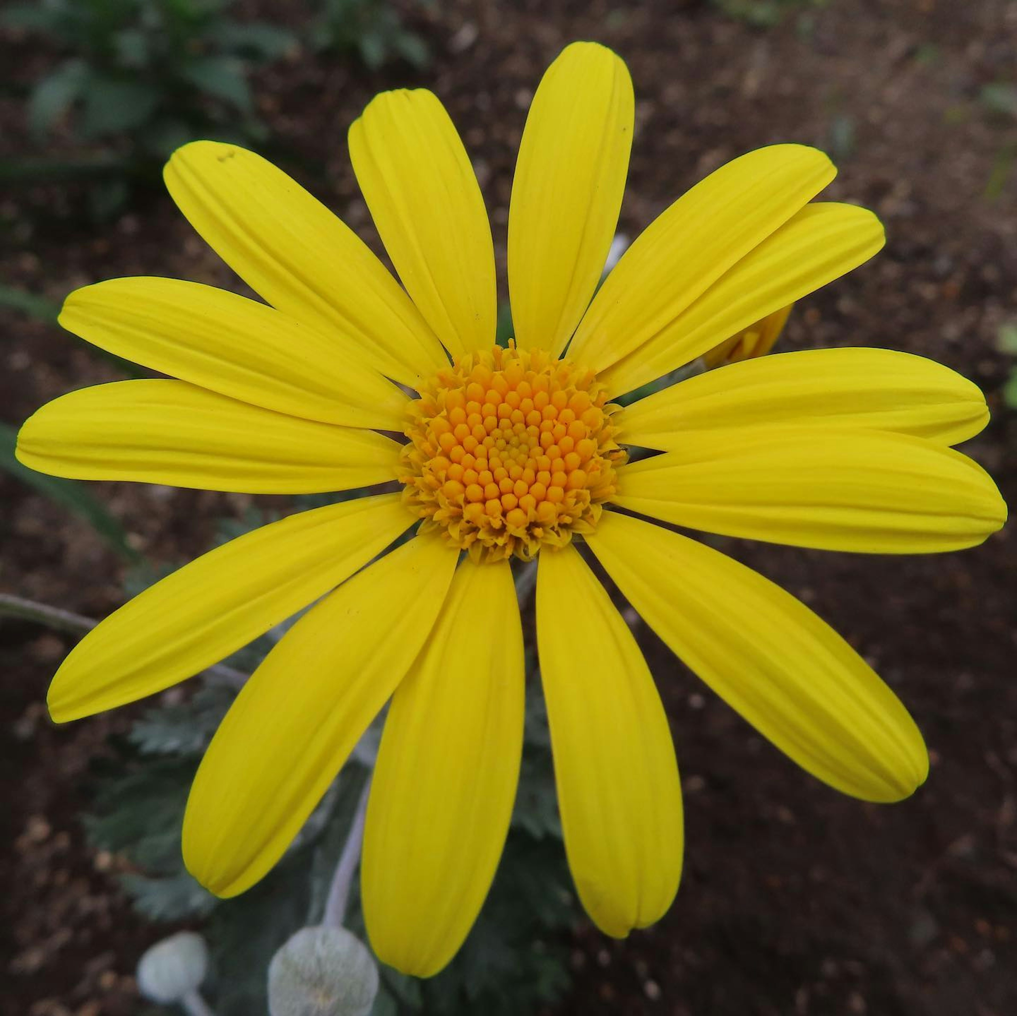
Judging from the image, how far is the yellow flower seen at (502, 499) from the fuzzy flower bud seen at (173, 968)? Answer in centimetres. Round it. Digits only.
4

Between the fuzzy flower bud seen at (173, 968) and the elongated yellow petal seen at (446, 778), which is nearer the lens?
elongated yellow petal

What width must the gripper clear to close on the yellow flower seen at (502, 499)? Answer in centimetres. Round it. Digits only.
6

